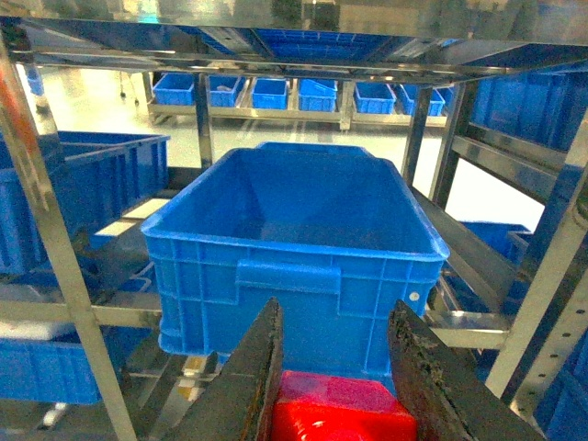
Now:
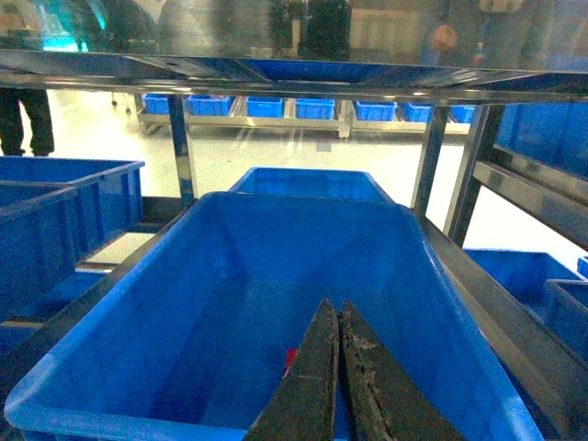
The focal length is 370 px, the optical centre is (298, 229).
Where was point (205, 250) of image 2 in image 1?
[232, 191]
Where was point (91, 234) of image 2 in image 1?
[130, 190]
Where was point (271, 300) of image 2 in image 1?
[282, 235]
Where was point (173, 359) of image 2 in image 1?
hidden
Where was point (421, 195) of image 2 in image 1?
[409, 167]
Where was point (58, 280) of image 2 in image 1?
[109, 222]
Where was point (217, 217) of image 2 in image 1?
[240, 168]
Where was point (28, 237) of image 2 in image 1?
[91, 182]
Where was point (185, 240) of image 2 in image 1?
[220, 176]
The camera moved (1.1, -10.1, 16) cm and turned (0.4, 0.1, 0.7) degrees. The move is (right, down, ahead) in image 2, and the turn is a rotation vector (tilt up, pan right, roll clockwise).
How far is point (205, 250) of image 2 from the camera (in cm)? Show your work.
Same point in image 1: (232, 191)
Lens distortion: small
With the camera's turn undone = (232, 191) rotated by (-0.4, -0.1, -0.7) degrees = (231, 194)
Disparity in y = 194 − 250 = -56 px
Pixels from centre = 194 − 229 = -35 px
Depth = (focal length × move down − pixels from centre × move ahead) ÷ disparity = (370 × (-10.1) − (-35) × 16) ÷ (-56) = (-3737 − (-560)) ÷ (-56) = -3177 ÷ (-56) = 56.7 cm
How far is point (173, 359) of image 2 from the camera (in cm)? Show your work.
Same point in image 1: hidden, so can't triangulate
Depth by eye ≈ 44.9 cm
